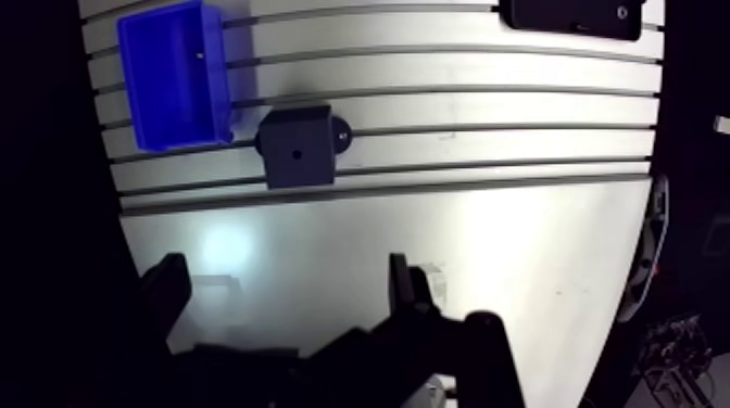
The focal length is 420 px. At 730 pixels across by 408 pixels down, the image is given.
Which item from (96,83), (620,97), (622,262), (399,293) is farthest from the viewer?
(622,262)

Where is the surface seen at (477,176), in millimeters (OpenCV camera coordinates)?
(153, -51, 530)

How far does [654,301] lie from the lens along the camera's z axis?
1900 millimetres

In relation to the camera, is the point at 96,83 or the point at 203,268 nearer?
the point at 96,83

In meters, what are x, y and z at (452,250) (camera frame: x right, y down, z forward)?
(0.126, 0.048, 0.564)

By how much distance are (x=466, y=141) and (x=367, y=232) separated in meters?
0.174

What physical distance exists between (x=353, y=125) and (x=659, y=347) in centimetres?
247.9

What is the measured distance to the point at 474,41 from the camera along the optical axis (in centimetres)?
45.1

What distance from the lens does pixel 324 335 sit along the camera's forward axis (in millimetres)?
628

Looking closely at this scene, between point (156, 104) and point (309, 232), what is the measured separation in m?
0.256

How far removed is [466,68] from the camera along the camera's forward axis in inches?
18.35

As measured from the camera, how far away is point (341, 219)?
54.0 cm

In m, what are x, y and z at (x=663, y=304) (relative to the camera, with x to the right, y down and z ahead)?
(1.764, 0.521, 1.918)

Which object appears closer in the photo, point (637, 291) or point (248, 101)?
point (248, 101)

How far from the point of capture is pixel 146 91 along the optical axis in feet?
1.372

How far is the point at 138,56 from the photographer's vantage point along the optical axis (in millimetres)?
392

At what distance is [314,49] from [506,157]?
0.278 metres

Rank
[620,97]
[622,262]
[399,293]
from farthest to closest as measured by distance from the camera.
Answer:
[622,262] > [620,97] > [399,293]

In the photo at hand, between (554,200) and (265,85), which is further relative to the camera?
(554,200)

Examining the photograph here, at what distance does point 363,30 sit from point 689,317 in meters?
2.649

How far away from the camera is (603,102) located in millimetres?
485

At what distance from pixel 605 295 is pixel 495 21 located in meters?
0.485

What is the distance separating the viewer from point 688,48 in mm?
1284
